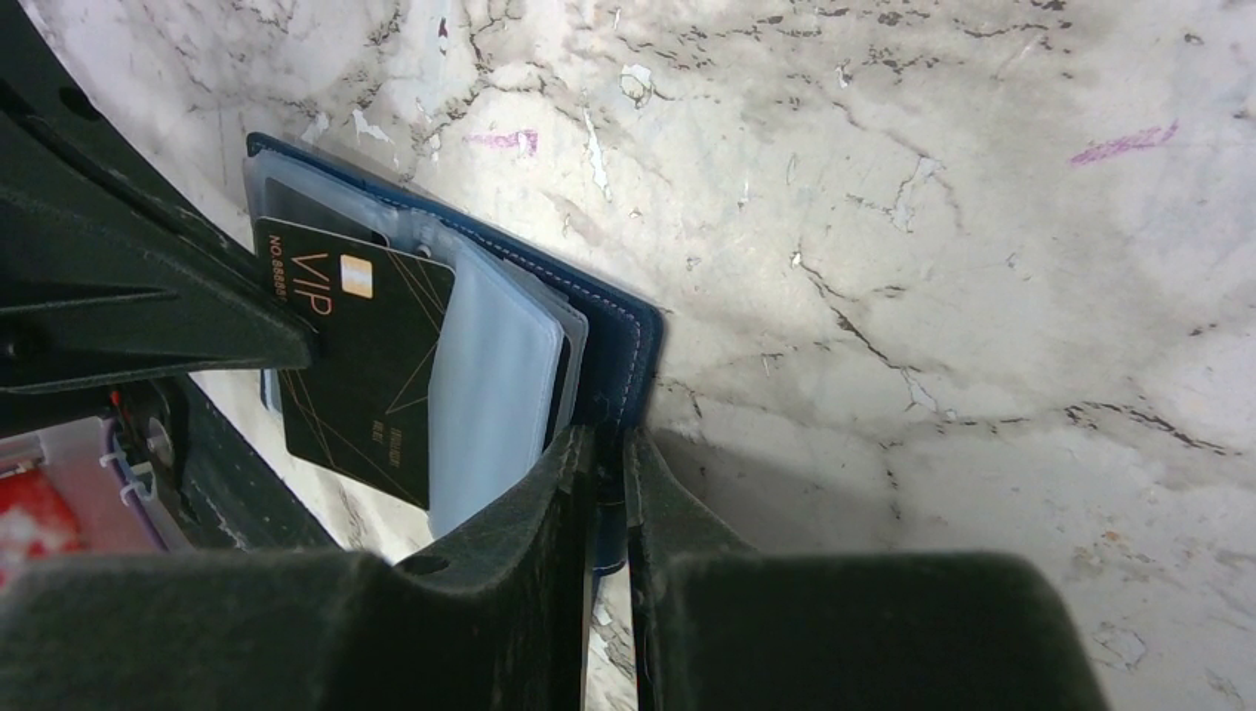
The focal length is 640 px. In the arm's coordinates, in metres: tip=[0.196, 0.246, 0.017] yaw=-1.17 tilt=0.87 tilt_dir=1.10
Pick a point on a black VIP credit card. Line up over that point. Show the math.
Black VIP credit card: pixel (363, 356)
Going straight down, the gripper lands at: (626, 432)
Error right in the image ≈ -0.080 m
Error up in the image ≈ 0.011 m
Image right, in the arm's axes = (cos(yaw), sin(yaw)) = (cos(-1.17), sin(-1.17)) = (0.390, -0.921)
Image up, in the arm's axes = (-sin(yaw), cos(yaw)) = (0.921, 0.390)
Move = error right · image right + error up · image up = -0.080 · (0.390, -0.921) + 0.011 · (0.921, 0.390) = (-0.021, 0.078) m
New position = tip + move = (0.196, 0.246) + (-0.021, 0.078) = (0.175, 0.324) m
Length of the move = √((-0.021)² + 0.078²) = 0.081 m
Lined up already (within 0.02 m)? 0.081 ≥ 0.02, so no
